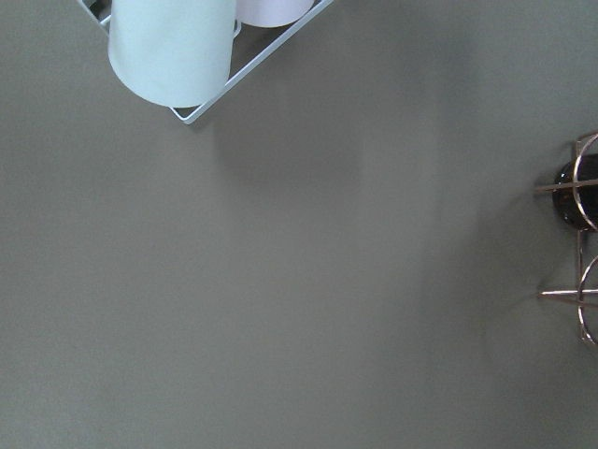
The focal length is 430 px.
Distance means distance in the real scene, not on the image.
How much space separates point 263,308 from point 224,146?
132mm

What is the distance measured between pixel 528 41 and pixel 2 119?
42.3cm

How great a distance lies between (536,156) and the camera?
359 mm

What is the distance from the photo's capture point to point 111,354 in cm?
34.2

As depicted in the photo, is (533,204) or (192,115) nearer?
(192,115)

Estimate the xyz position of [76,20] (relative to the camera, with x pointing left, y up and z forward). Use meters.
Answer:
(0.172, 0.159, 0.333)

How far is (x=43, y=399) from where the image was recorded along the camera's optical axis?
1.118ft

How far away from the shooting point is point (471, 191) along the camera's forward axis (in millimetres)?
356

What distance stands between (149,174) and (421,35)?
0.800 feet

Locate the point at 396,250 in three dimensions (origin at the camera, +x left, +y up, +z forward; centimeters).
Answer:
(-7.9, -1.9, 35.3)

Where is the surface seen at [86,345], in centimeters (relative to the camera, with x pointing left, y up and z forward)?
(16.7, -9.3, 34.1)

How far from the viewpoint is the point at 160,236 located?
342 millimetres

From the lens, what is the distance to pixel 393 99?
35.0cm

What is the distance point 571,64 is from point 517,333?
228mm

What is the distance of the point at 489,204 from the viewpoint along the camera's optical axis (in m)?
0.357

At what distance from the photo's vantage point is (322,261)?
35.0 cm

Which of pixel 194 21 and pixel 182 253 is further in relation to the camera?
pixel 182 253

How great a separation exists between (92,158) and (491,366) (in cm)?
36.2

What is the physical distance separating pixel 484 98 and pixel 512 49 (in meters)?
0.047

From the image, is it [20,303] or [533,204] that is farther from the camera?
[533,204]

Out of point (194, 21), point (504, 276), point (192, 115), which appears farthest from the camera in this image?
point (504, 276)

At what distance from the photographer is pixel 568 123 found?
0.360 meters

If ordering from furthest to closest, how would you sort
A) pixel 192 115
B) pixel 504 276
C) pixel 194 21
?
pixel 504 276
pixel 192 115
pixel 194 21
